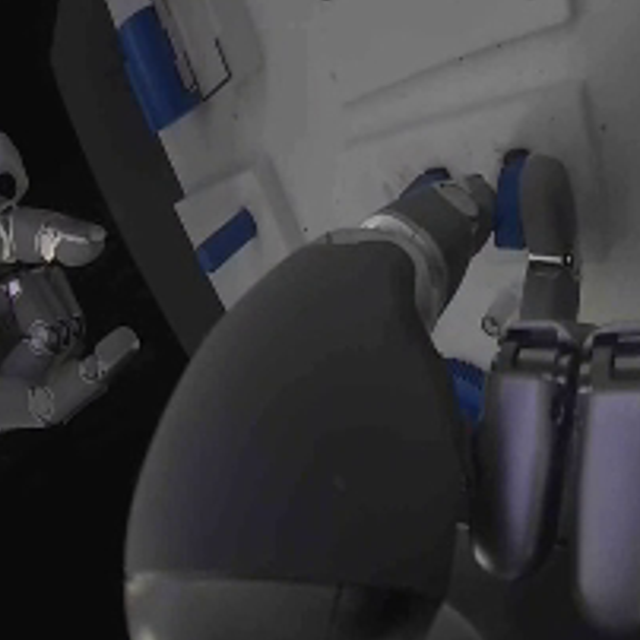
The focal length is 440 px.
Could you estimate how much farther the spot at <476, 340> is from the camera than the spot at <489, 45>?
about 85 millimeters
What's the distance to the spot at <381, 125> from the camera position?
about 175 millimeters
Seen from the camera, which is farther off, the spot at <495, 182> or the spot at <191, 201>?
the spot at <191, 201>
How long would a straight line from the spot at <489, 45> to the spot at <495, 182> be?
about 39 millimeters
distance from camera to the spot at <251, 172>?
about 249 millimeters
Report the depth value at the spot at <185, 42>.
about 232 millimeters
